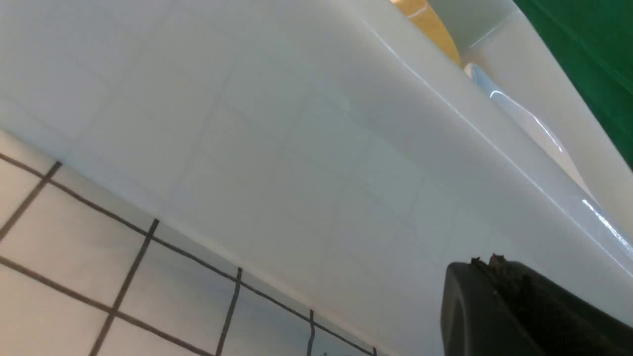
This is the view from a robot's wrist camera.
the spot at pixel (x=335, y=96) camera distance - 0.128 m
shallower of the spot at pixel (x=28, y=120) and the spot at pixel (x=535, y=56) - the spot at pixel (x=28, y=120)
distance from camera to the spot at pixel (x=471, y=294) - 0.099 m
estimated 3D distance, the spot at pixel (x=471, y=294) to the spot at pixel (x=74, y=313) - 0.136 m
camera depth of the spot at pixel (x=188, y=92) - 0.141 m
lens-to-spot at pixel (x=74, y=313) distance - 0.160 m
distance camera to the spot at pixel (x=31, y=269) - 0.158 m
